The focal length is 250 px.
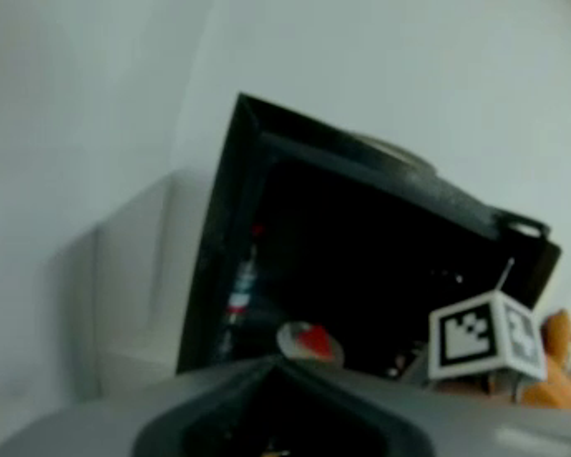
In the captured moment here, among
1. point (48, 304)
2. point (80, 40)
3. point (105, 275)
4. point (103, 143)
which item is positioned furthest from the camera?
point (105, 275)

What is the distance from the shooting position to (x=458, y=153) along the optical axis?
0.66m

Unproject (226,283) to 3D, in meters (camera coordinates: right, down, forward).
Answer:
(-0.046, 0.043, 0.191)

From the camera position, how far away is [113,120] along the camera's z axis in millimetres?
441

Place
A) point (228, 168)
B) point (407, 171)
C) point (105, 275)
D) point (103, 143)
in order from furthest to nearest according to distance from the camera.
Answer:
1. point (105, 275)
2. point (103, 143)
3. point (407, 171)
4. point (228, 168)

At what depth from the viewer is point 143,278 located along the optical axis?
1.814 ft

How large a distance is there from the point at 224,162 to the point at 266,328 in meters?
0.49

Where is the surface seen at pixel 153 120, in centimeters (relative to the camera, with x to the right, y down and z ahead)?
(-27.4, -23.0, 46.4)

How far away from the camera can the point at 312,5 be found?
18.83 inches

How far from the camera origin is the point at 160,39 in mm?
419

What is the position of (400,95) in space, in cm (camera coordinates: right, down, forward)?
(30.0, -34.3, 58.0)

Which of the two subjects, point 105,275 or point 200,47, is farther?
point 105,275

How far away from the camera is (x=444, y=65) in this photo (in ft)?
1.90

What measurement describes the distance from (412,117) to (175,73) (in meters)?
0.58

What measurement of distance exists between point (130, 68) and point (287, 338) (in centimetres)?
65.9

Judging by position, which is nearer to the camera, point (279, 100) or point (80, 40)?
point (80, 40)

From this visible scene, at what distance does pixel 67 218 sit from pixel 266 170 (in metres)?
0.44

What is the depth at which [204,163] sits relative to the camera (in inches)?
21.18

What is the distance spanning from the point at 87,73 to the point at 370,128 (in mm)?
606

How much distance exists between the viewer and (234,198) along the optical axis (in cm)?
17.4

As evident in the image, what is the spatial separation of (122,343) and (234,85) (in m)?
0.73

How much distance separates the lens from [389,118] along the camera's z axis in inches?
23.20
